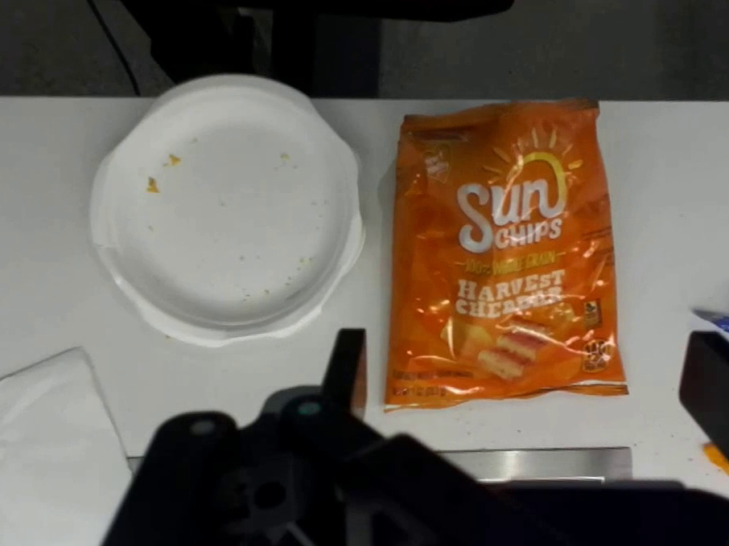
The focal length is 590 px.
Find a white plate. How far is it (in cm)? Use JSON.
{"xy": [226, 210], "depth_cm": 33.1}
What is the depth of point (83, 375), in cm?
31.9
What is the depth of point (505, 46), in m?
1.245
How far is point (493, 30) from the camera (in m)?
1.246
